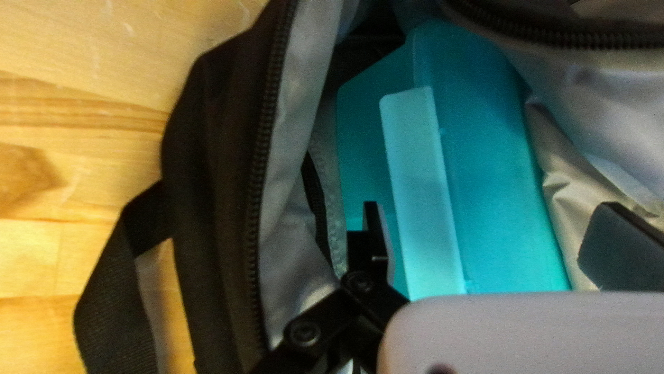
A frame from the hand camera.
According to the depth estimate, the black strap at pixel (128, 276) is 15.2 cm from the camera.
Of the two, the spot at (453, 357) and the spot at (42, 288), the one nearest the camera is the spot at (453, 357).
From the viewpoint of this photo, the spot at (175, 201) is 15.7 cm away.
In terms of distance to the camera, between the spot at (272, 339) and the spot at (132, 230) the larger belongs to the spot at (132, 230).
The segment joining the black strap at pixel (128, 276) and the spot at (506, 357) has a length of 14.5 cm.
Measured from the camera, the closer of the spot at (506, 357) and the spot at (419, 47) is the spot at (506, 357).
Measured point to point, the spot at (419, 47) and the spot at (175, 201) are 12.2 cm apart.
